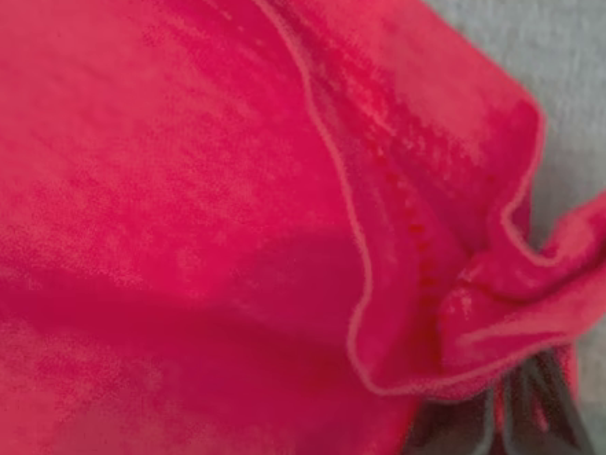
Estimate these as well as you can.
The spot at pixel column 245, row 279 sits 3.9 in from the camera.
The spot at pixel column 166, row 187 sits 4.0 in from the camera.
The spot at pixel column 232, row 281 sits 4.0 in from the camera.
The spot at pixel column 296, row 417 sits 3.8 in from the camera.
